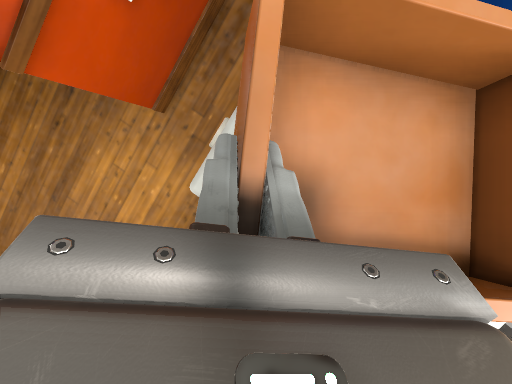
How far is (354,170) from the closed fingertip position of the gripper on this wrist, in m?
0.084

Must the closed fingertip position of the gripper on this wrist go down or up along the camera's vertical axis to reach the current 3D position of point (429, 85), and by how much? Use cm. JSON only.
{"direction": "up", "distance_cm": 6.0}

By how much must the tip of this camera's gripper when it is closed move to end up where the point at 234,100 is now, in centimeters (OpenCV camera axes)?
(-9.7, -41.4, 110.8)

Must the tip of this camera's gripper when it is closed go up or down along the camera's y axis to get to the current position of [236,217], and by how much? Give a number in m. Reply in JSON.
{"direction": "down", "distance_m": 0.031}

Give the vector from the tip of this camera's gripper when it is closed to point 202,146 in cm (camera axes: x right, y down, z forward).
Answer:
(-26.2, -20.5, 116.7)

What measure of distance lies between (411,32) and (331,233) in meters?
0.132

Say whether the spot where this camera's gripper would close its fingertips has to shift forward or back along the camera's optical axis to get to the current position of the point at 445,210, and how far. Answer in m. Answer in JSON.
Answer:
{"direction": "forward", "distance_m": 0.047}

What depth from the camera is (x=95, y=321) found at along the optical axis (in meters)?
0.044

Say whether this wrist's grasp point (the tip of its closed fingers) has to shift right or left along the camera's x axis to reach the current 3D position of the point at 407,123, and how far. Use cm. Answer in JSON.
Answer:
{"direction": "right", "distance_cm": 11.9}

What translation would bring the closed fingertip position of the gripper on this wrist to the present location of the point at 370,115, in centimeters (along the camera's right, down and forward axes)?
(8.9, -3.3, 4.1)

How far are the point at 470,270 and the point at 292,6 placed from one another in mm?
222

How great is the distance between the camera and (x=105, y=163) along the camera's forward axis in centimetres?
141.0

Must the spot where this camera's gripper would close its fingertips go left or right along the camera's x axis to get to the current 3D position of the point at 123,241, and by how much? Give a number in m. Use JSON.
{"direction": "left", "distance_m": 0.024}

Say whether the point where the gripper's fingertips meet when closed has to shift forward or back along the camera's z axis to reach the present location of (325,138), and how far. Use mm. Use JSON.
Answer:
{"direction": "forward", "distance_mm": 34}

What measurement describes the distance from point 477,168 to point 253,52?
196 millimetres

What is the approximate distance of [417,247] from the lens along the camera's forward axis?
19.2 centimetres

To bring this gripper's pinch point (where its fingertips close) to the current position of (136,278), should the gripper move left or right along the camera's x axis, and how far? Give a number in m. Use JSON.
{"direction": "left", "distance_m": 0.018}

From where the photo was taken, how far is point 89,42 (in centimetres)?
75.3

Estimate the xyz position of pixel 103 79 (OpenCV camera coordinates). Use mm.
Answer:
(-507, -374, 876)

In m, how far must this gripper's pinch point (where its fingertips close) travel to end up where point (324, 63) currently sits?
0.096
